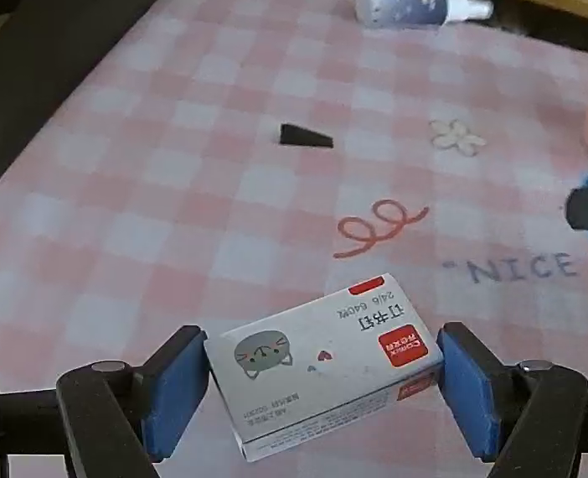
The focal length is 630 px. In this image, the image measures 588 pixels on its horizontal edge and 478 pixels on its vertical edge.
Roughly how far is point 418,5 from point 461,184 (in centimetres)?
19.4

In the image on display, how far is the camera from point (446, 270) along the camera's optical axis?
303 mm

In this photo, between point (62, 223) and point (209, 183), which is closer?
point (62, 223)

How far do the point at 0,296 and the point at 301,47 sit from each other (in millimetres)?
281

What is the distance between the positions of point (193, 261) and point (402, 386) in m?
0.17

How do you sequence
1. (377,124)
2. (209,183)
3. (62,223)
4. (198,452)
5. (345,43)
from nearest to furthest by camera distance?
(198,452)
(62,223)
(209,183)
(377,124)
(345,43)

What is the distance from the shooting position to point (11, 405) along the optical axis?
0.09 meters

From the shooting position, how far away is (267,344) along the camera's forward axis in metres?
0.14

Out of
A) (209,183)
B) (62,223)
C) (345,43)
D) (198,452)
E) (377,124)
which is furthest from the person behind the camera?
(345,43)

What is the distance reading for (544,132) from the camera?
40.0 cm

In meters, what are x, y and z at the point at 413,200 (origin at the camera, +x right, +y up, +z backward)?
(0.065, 0.021, -0.337)

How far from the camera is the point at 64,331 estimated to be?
254mm

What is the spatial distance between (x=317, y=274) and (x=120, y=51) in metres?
0.23

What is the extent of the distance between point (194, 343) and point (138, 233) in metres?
0.17

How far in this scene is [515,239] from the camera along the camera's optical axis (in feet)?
1.06

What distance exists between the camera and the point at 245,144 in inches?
13.97

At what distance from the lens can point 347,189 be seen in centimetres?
33.7

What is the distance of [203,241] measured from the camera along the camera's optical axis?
0.30 metres

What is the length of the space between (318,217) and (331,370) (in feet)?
0.62

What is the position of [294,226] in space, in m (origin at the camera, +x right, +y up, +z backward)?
(0.000, 0.006, -0.313)

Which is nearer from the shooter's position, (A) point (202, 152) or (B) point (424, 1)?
(A) point (202, 152)

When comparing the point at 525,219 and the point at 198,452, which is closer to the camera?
the point at 198,452

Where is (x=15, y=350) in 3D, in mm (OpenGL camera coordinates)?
(-118, -49, -244)
